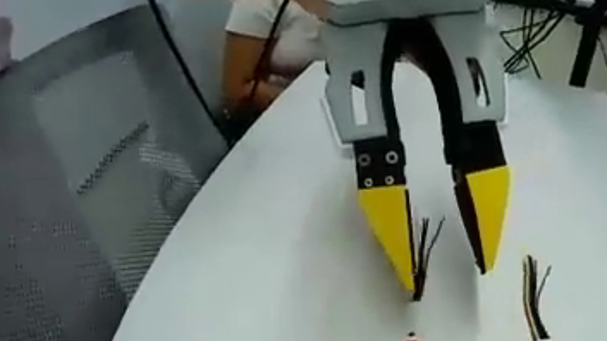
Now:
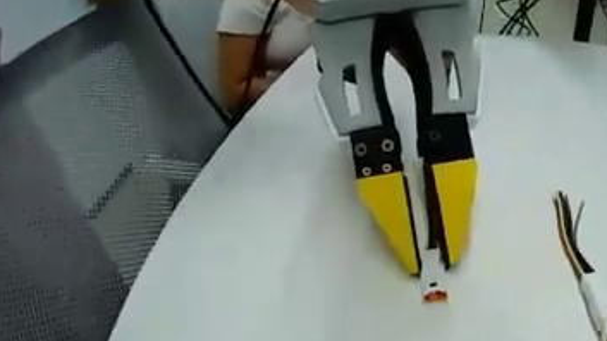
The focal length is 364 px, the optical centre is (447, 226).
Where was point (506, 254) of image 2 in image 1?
[477, 303]
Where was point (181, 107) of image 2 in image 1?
[187, 117]
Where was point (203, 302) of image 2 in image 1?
[203, 318]
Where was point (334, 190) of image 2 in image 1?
[328, 224]
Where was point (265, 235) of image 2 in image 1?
[262, 261]
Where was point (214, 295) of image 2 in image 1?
[213, 313]
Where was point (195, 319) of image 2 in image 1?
[195, 334]
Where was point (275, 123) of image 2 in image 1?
[276, 143]
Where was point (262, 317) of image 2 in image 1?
[257, 340]
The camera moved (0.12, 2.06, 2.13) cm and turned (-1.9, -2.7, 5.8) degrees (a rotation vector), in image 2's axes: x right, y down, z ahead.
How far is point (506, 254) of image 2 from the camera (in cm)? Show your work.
Same point in image 1: (477, 303)
Lens distortion: small
Without the rotation = (477, 303) rotated by (1.9, 2.7, -5.8) degrees = (501, 287)
Shift in y = 287 − 254 = 33 px
Pixels from centre = 287 − 226 = 61 px
Depth = (focal length × move down − pixels from centre × move ahead) ÷ shift = (364 × 2.06 − 61 × 2.13) ÷ 33 = (749.84 − 129.93) ÷ 33 = 619.91 ÷ 33 = 18.8 cm
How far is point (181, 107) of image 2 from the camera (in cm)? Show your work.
Same point in image 1: (187, 117)
Lens distortion: too large to triangulate
Depth by eye ≈ 24.4 cm
